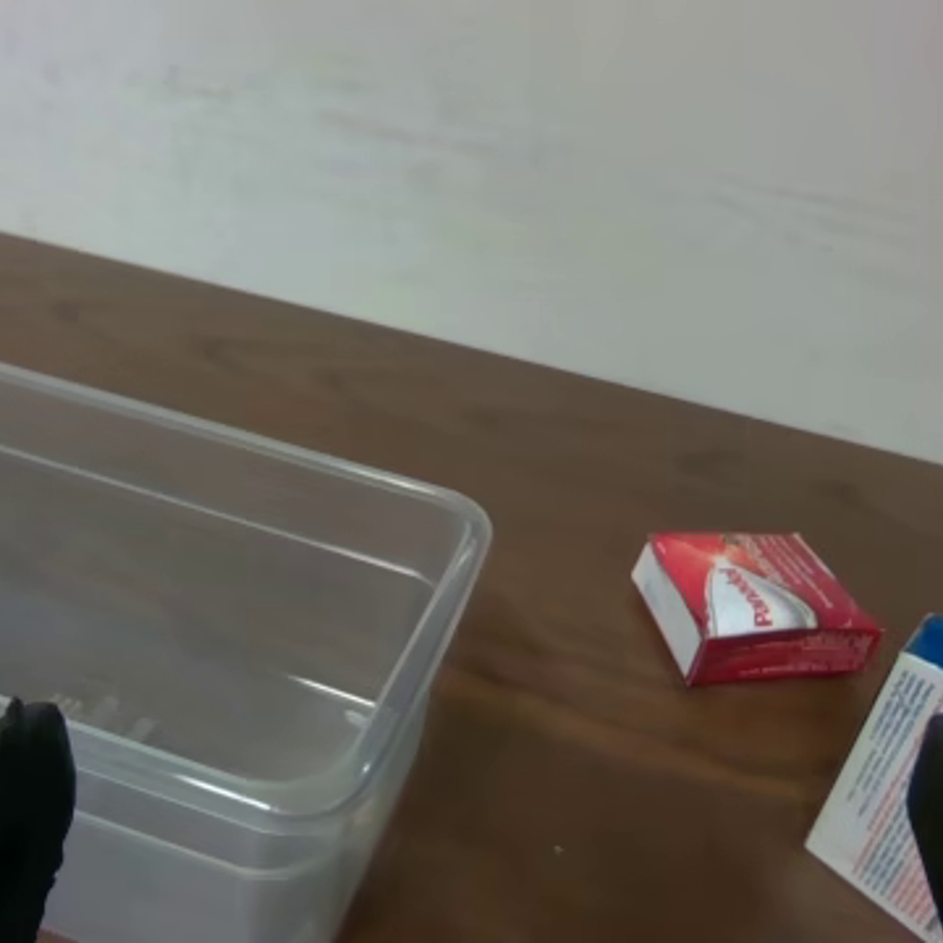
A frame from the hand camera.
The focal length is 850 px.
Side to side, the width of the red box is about 9.0 cm.
